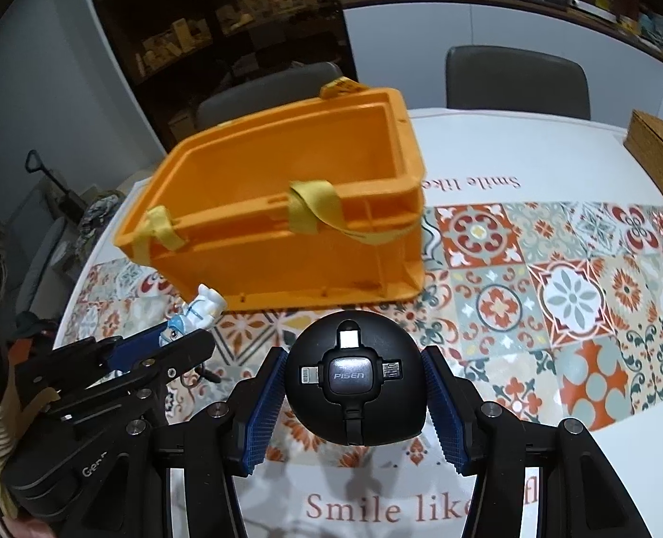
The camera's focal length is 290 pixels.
What's the camera's distance to the surface at [168, 369]?
12.4 cm

What is the true 3D distance from the surface at [211, 85] to the surface at [168, 369]?
152.0 cm

Verify: the surface at [129, 319] has smaller depth from the camera than the surface at [138, 255].
no

So how far away from us is the surface at [535, 123] in this picture?
43.4 cm

please estimate depth for the surface at [211, 85]
117.3 cm

What's the z-distance of the surface at [366, 253] from the camera?
23.8 cm

